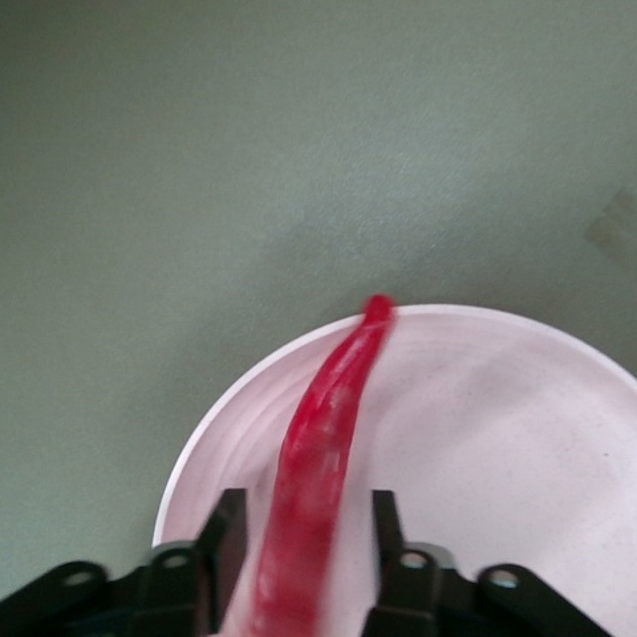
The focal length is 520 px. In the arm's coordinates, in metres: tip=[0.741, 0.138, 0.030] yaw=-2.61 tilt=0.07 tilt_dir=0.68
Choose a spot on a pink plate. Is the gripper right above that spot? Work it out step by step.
Pink plate: pixel (523, 450)
Going straight down, the gripper lands at: (316, 488)
Gap right in the image ~ 0.077 m
Gap up in the image ~ 0.010 m
Image right, in the arm's axes = (cos(yaw), sin(yaw)) = (cos(-2.61), sin(-2.61)) = (-0.862, -0.507)
Image up, in the arm's axes = (-sin(yaw), cos(yaw)) = (0.507, -0.862)
Move = gap right * image right + gap up * image up = 0.077 * (-0.862, -0.507) + 0.010 * (0.507, -0.862) = (-0.061, -0.048) m
Target = tip + move = (0.741, 0.138) + (-0.061, -0.048) = (0.680, 0.090) m
Distance to move = sqrt((-0.061)**2 + (-0.048)**2) = 0.078 m
Lined up (within 0.02 m)? 0.078 >= 0.02, so no
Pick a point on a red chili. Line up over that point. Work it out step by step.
Red chili: pixel (316, 445)
Going straight down, the gripper lands at: (316, 488)
Gap right in the image ~ 0.001 m
Gap up in the image ~ 0.017 m
Image right, in the arm's axes = (cos(yaw), sin(yaw)) = (cos(-2.61), sin(-2.61)) = (-0.862, -0.507)
Image up, in the arm's axes = (-sin(yaw), cos(yaw)) = (0.507, -0.862)
Move = gap right * image right + gap up * image up = 0.001 * (-0.862, -0.507) + 0.017 * (0.507, -0.862) = (0.008, -0.015) m
Target = tip + move = (0.741, 0.138) + (0.008, -0.015) = (0.749, 0.123) m
Distance to move = sqrt(0.008**2 + (-0.015)**2) = 0.017 m
Lined up already (within 0.02 m)? 0.017 < 0.02, so yes
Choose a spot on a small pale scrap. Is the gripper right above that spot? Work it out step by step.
Small pale scrap: pixel (629, 232)
Going straight down, the gripper lands at: (316, 488)
Gap right in the image ~ 0.117 m
Gap up in the image ~ 0.090 m
Image right, in the arm's axes = (cos(yaw), sin(yaw)) = (cos(-2.61), sin(-2.61)) = (-0.862, -0.507)
Image up, in the arm's axes = (-sin(yaw), cos(yaw)) = (0.507, -0.862)
Move = gap right * image right + gap up * image up = 0.117 * (-0.862, -0.507) + 0.090 * (0.507, -0.862) = (-0.055, -0.137) m
Target = tip + move = (0.741, 0.138) + (-0.055, -0.137) = (0.686, 0.001) m
Distance to move = sqrt((-0.055)**2 + (-0.137)**2) = 0.148 m
Lined up (within 0.02 m)? 0.148 >= 0.02, so no
